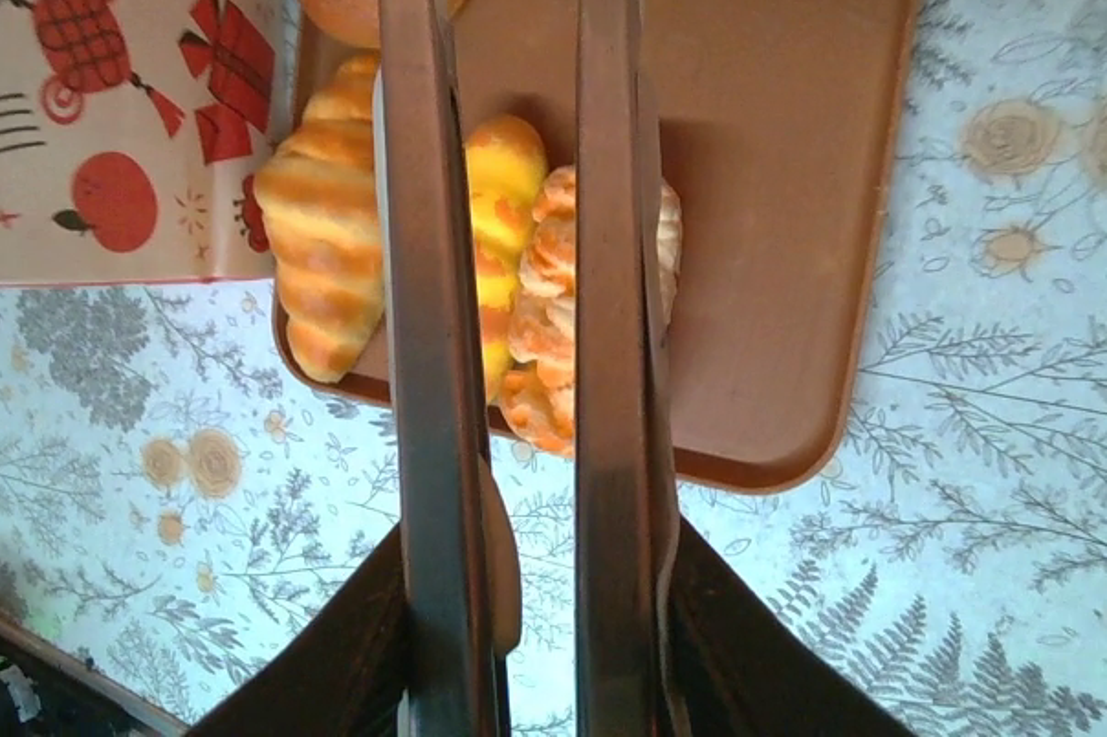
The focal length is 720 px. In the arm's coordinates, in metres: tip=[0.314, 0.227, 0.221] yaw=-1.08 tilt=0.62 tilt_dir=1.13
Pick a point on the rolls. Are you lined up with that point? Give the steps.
Rolls: at (558, 297)
Where the gripper would land, going straight down: (538, 542)
Error right in the image ≈ -0.059 m, ignoring height (the point only appears right of the landing spot because of the viewpoint)
Error up in the image ≈ 0.038 m
Image right, in the arm's axes = (cos(yaw), sin(yaw)) = (cos(-1.08), sin(-1.08)) = (0.471, -0.882)
Image up, in the arm's axes = (-sin(yaw), cos(yaw)) = (0.882, 0.471)
Move = error right · image right + error up · image up = -0.059 · (0.471, -0.882) + 0.038 · (0.882, 0.471) = (0.006, 0.070) m
Goal = tip + move = (0.314, 0.227) + (0.006, 0.070) = (0.320, 0.297) m
Distance to move = √(0.006² + 0.070²) = 0.070 m
Lined up (within 0.02 m)? 0.070 ≥ 0.02, so no
